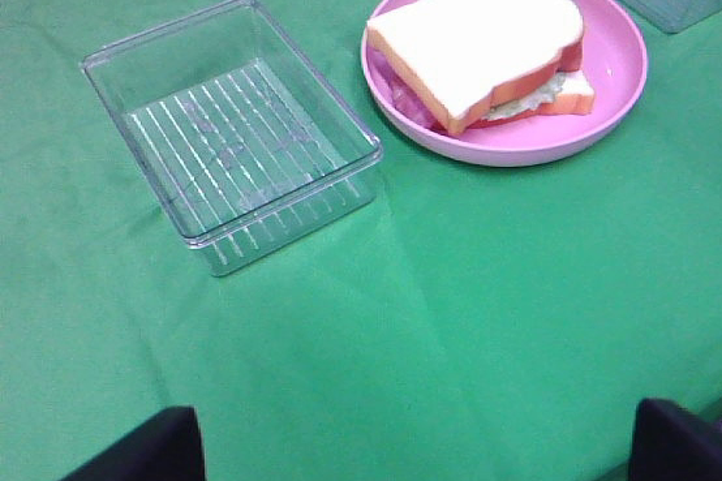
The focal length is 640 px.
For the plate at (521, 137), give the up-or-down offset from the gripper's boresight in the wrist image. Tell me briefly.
The plate is 0.1in up.
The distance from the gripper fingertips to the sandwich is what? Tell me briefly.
Distance is 15.7in.
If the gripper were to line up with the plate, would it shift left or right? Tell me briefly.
From what I can see, right.
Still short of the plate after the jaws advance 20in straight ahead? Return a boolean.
false
